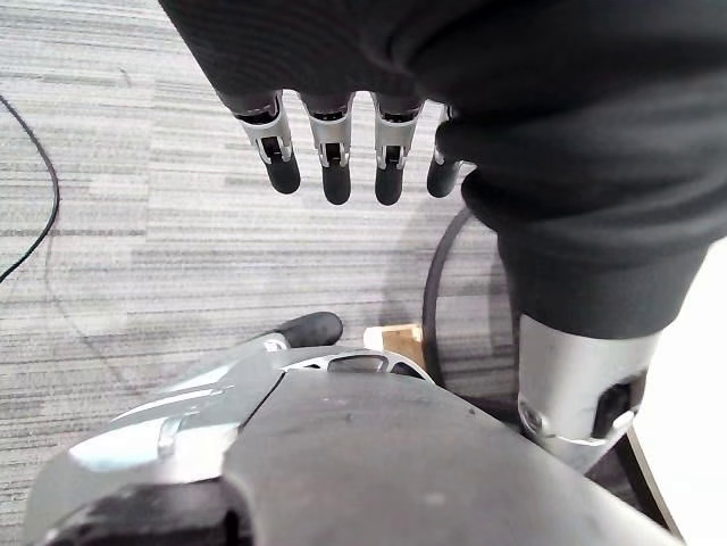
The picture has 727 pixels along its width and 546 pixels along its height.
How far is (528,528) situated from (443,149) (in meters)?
0.08

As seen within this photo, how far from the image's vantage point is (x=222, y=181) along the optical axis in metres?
0.58

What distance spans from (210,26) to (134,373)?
55.8cm

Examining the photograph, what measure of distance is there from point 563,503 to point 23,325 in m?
0.68

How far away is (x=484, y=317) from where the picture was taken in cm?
64.4

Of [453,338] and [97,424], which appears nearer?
[97,424]

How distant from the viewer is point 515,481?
79mm

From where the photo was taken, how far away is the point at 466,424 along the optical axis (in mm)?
103

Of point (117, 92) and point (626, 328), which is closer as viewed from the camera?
point (626, 328)

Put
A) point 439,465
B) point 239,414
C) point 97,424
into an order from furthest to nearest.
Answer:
point 97,424 > point 239,414 > point 439,465

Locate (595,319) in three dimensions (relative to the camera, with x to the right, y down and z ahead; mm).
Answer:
(42, 7, 65)

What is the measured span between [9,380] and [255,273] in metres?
0.35

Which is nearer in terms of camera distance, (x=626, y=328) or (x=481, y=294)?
(x=626, y=328)

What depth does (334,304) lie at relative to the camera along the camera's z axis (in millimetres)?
568

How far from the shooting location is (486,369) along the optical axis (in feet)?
2.04

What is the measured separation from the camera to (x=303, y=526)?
71mm

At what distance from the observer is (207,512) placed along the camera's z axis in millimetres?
87

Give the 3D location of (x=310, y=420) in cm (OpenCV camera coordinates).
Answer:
(-2.0, 4.5, 11.2)

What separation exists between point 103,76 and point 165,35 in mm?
131

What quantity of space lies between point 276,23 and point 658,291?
0.09m

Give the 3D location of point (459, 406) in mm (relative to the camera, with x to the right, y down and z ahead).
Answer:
(29, 41, 116)

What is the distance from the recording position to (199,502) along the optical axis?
0.09m

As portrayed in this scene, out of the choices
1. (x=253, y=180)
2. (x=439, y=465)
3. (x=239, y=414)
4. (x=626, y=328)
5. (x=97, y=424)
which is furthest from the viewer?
(x=253, y=180)
